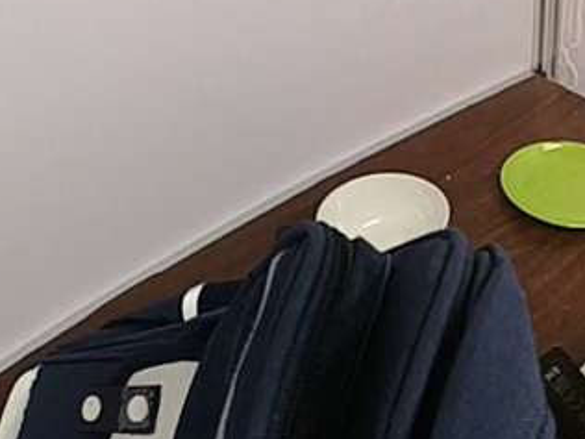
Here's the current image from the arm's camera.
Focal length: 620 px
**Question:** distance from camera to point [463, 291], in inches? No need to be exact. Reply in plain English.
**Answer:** The z-distance from the camera to point [463, 291] is 4 inches.

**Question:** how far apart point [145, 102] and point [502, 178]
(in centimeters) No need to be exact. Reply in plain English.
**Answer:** The real-world distance between point [145, 102] and point [502, 178] is approximately 38 centimeters.

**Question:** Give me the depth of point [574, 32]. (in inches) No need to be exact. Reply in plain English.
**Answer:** In this image, the depth of point [574, 32] is roughly 33 inches.

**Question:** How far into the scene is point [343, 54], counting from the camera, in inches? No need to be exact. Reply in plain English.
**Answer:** The camera is separated from point [343, 54] by 27 inches.

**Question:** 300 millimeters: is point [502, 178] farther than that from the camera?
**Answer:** Yes

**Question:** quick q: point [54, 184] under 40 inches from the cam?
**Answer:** Yes

